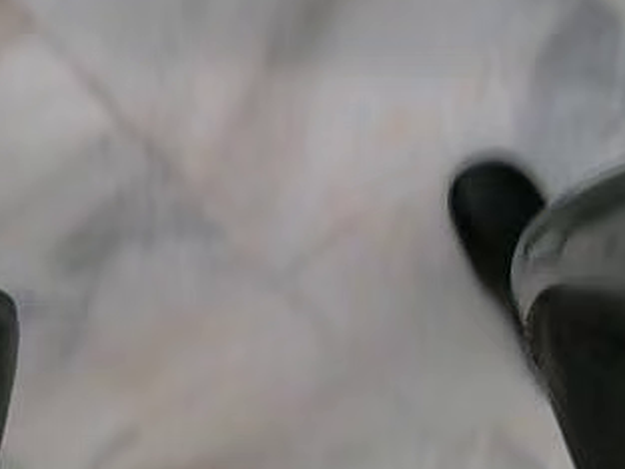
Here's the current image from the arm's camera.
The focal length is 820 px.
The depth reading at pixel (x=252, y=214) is 63.3 cm.
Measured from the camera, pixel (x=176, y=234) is 63.9 cm away.
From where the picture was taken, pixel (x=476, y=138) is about 61.7 cm away.
